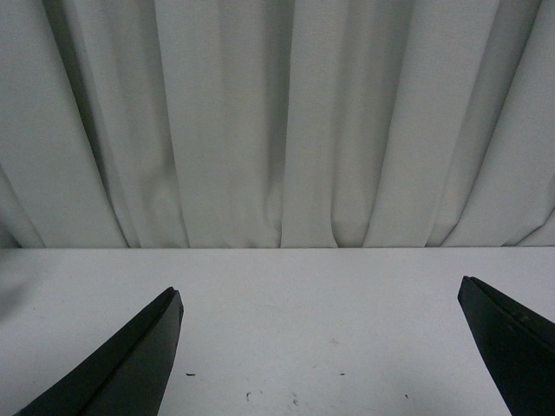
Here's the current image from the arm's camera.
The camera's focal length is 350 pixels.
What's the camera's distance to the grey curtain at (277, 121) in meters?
0.42 m.
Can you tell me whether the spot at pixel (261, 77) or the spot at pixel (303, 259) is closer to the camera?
The spot at pixel (261, 77).
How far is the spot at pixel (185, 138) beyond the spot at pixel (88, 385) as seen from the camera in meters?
0.35 m.
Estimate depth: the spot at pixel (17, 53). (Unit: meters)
0.38 m.
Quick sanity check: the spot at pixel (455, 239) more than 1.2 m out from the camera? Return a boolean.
False
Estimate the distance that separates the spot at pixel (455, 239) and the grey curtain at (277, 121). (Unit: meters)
0.33 m.
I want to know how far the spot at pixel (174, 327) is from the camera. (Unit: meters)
0.09 m.
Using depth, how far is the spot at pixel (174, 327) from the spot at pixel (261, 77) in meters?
0.34 m.
